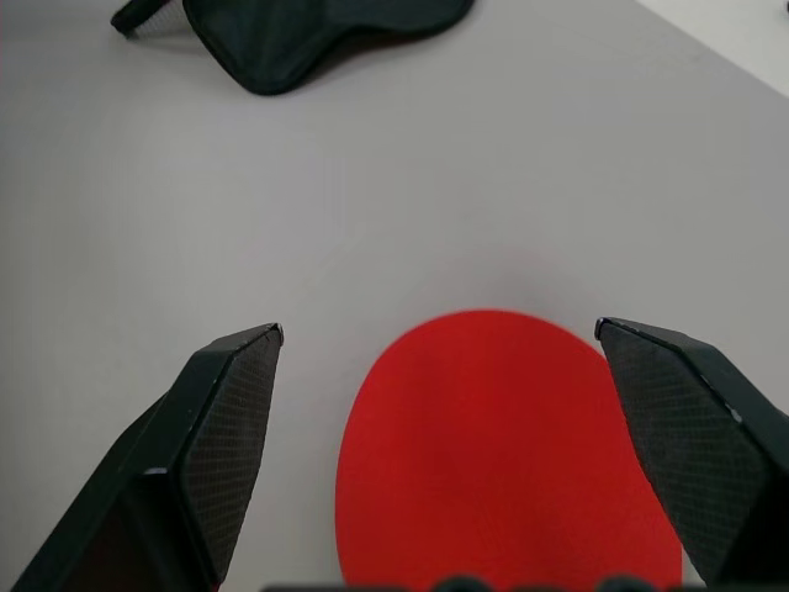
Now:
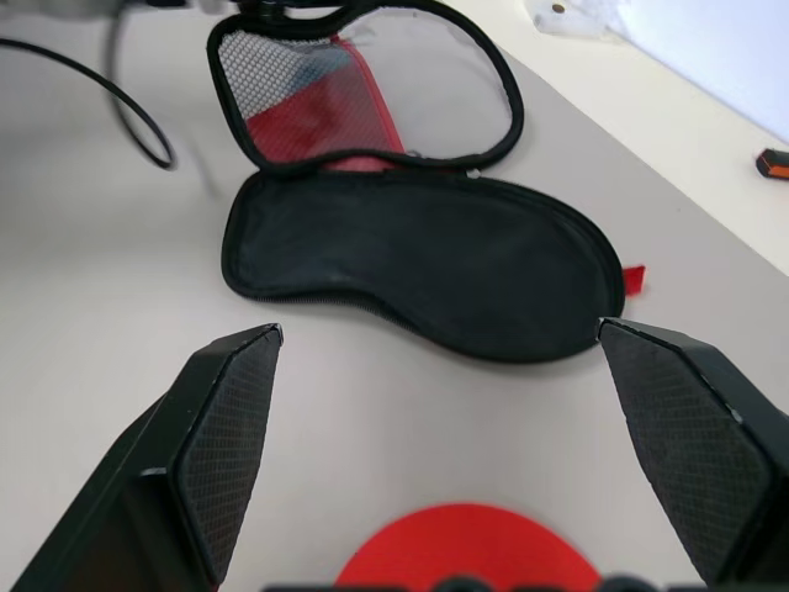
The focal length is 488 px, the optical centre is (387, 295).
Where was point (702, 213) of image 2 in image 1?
[739, 68]
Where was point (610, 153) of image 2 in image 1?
[639, 17]
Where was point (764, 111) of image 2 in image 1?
out of view
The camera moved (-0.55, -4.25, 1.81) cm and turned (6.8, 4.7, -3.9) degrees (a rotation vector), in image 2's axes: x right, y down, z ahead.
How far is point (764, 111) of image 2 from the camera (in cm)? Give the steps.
In image 1: out of view, so can't triangulate
Depth ≈ 50.2 cm
